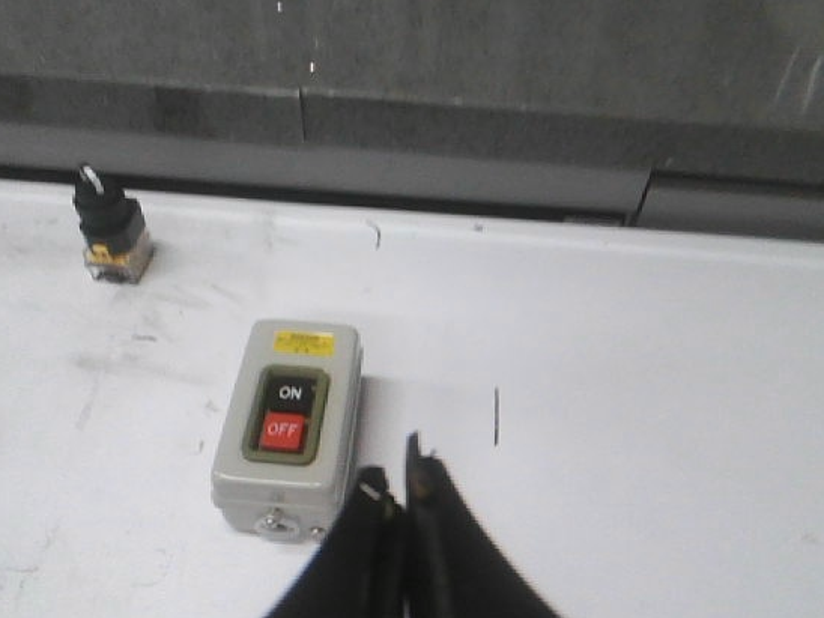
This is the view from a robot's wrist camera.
the switch box @ column 286, row 427 width across: 5.9 cm.
depth reading for the switch box @ column 286, row 427: 33.2 cm.
the switch box @ column 286, row 427 maximum length: 10.5 cm.
